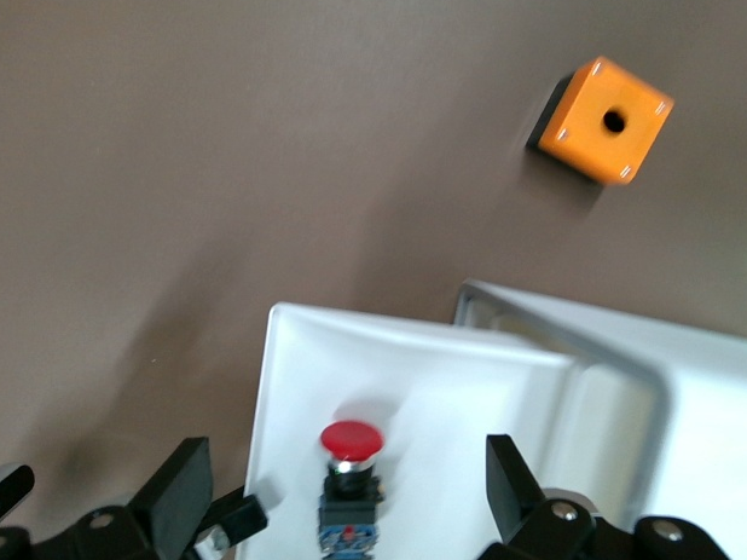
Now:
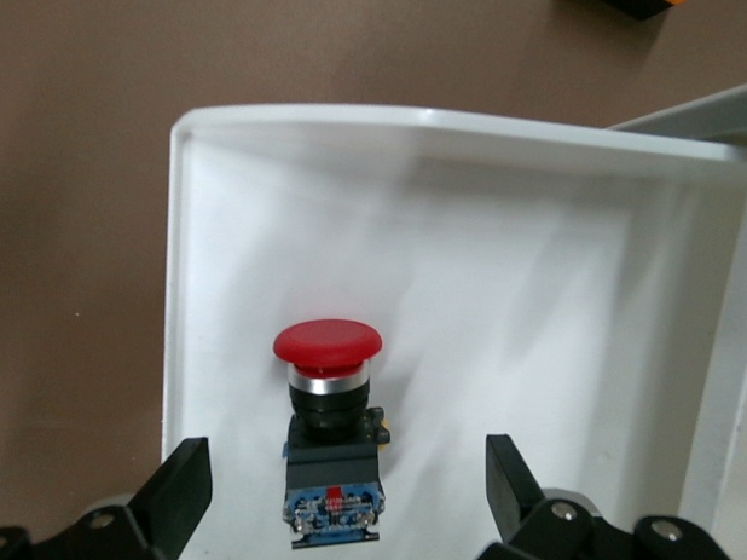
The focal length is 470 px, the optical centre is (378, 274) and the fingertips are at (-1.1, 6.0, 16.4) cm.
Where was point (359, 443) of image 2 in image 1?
[366, 500]
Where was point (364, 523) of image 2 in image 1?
[365, 549]
